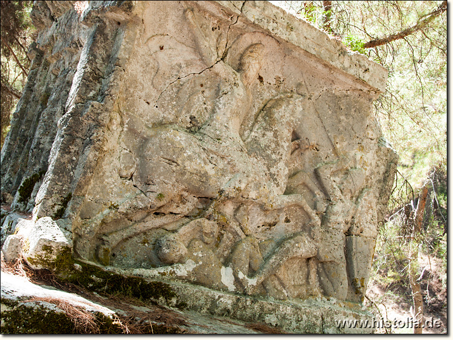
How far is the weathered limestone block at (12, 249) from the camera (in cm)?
317.4
